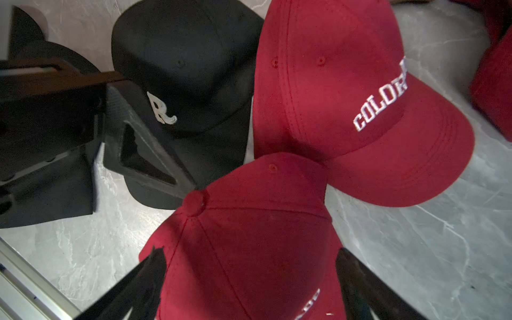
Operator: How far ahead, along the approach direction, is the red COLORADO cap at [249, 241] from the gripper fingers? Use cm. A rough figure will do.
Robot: 1
